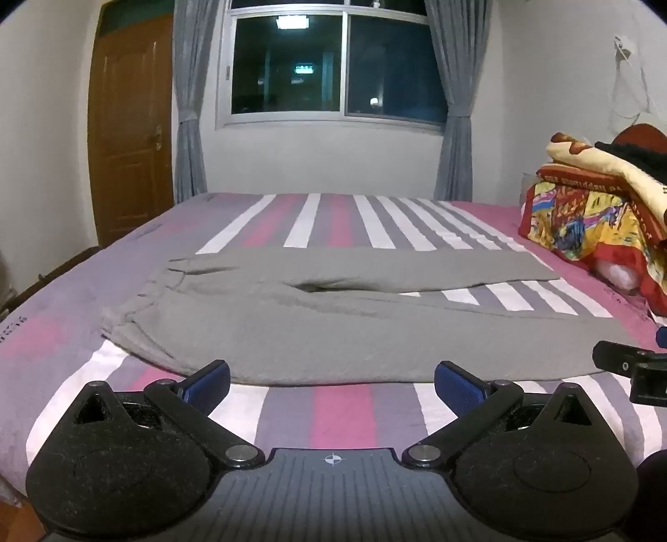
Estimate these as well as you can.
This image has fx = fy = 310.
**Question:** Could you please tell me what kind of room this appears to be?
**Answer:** A bedroom

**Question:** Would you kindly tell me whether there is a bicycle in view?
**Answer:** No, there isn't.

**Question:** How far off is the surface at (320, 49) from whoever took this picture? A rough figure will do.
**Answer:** 5 feet

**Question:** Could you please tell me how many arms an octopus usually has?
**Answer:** An octopus usually has eight arms.

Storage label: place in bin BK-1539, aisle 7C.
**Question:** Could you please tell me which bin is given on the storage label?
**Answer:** The label gives bin BK-1539.

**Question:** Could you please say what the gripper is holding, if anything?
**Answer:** The gripper isn't holding anything.

